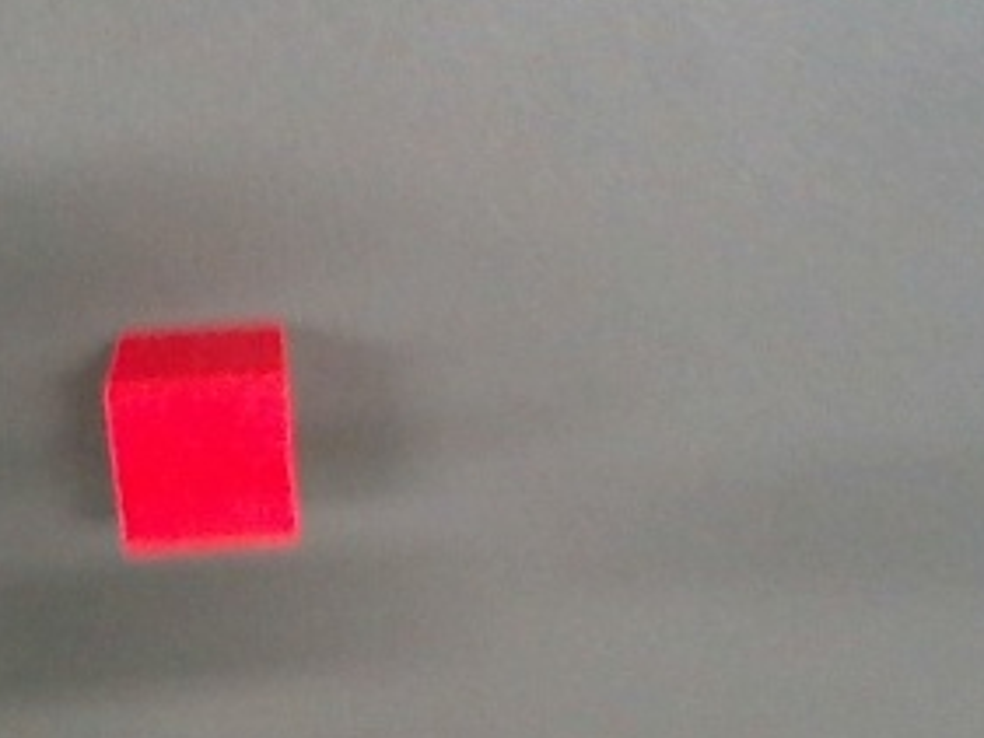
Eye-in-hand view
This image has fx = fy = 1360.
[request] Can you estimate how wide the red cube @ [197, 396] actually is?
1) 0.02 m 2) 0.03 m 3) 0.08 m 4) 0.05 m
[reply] 2
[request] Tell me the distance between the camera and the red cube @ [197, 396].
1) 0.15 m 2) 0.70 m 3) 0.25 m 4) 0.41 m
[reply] 3
